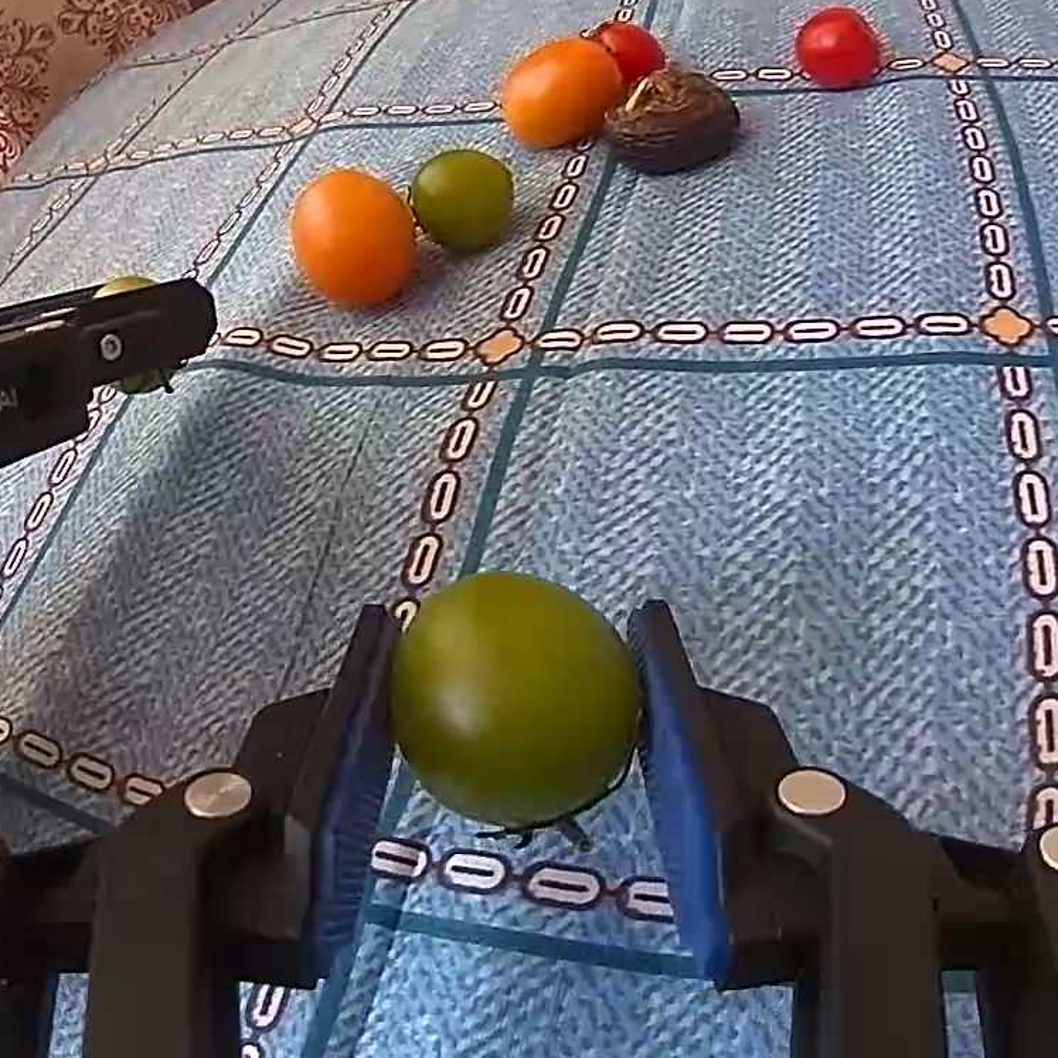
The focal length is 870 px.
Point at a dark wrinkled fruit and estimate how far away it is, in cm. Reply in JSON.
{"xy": [676, 121], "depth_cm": 24.5}
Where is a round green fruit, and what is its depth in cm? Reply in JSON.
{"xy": [510, 683], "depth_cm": 10.0}
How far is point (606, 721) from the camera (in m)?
0.102
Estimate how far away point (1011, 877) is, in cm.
6.6
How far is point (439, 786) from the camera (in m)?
0.105
